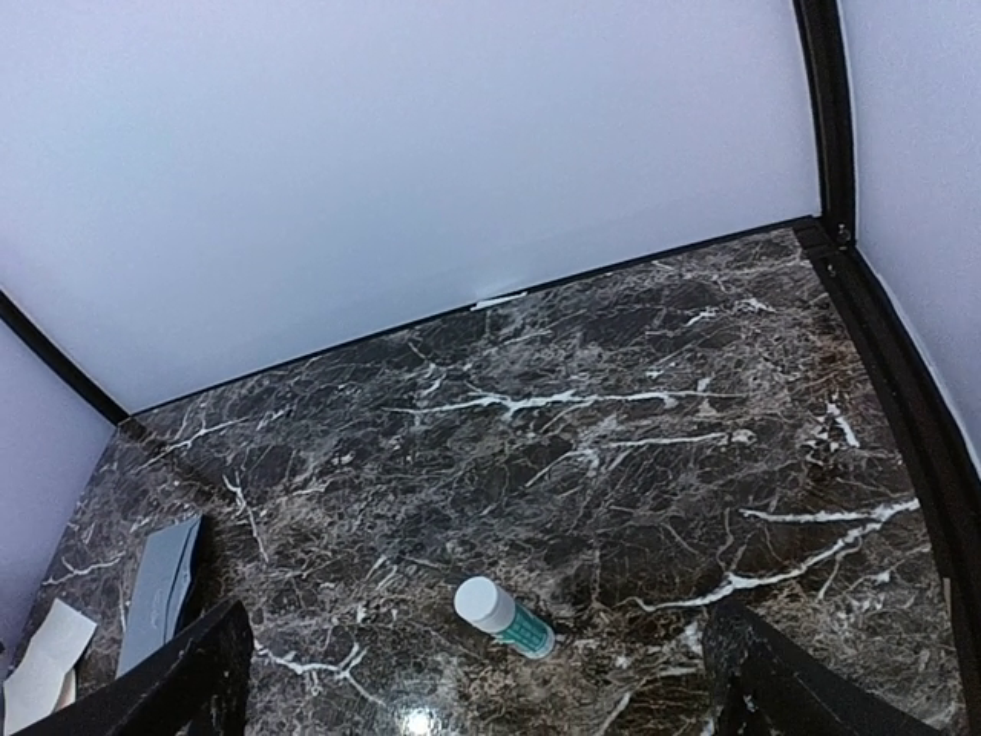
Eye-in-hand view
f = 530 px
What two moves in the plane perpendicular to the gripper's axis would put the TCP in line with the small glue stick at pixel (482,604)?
0.1 inches to the right, 4.6 inches down
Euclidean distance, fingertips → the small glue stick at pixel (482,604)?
roughly 6.1 inches
